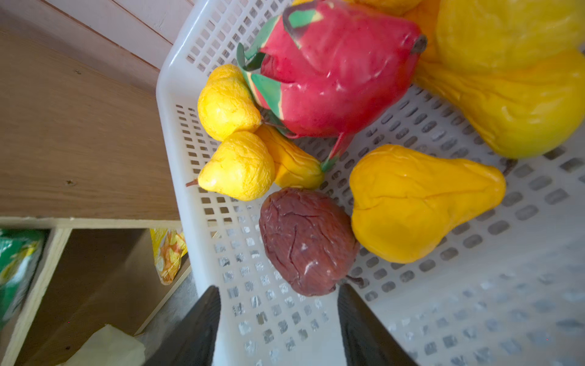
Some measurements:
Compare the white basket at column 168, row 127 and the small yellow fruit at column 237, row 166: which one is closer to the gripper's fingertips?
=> small yellow fruit
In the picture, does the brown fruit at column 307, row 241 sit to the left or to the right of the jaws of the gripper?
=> right
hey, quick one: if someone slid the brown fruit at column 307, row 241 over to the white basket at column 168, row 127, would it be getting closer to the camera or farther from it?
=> farther
